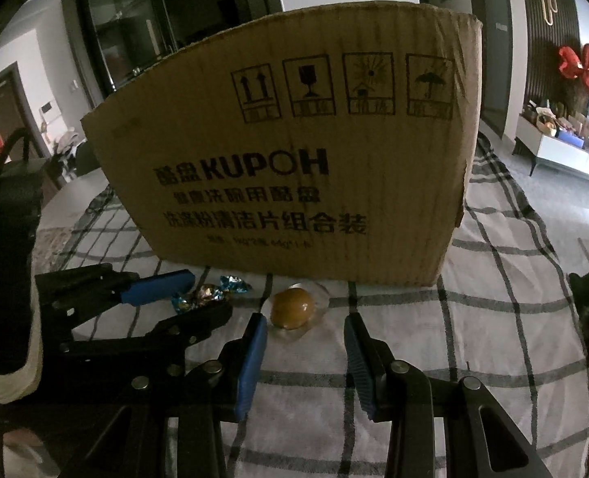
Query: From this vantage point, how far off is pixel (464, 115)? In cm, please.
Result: I'd say 6.6 cm.
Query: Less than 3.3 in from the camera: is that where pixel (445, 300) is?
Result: No
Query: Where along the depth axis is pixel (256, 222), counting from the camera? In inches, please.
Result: 5.4 in.
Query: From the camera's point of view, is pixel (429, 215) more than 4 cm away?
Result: Yes
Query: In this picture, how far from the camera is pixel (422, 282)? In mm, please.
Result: Somewhere near 137 mm.
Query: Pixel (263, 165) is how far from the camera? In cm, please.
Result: Somewhere near 10.8 cm.
